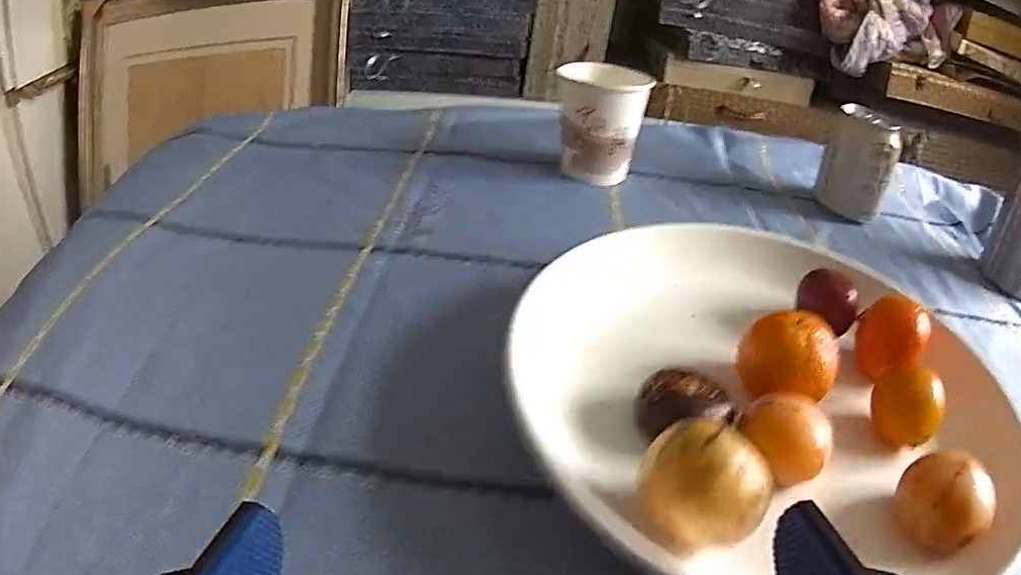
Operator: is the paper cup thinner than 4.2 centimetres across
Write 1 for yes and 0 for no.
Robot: 0
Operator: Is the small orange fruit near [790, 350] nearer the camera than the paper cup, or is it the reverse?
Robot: The small orange fruit
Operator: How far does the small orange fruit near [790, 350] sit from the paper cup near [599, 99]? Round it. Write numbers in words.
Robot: Twenty-six centimetres
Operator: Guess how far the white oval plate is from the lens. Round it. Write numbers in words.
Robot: Thirty-two centimetres
